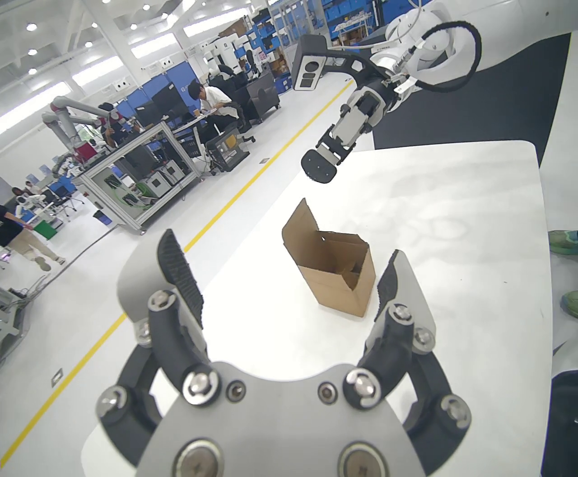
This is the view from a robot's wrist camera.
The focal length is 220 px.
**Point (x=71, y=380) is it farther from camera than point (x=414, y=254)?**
Yes

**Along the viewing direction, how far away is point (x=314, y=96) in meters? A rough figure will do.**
4.1 metres

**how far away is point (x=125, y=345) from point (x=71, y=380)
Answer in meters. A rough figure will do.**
0.5 metres

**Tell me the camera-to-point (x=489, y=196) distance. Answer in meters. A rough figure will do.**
0.4 metres

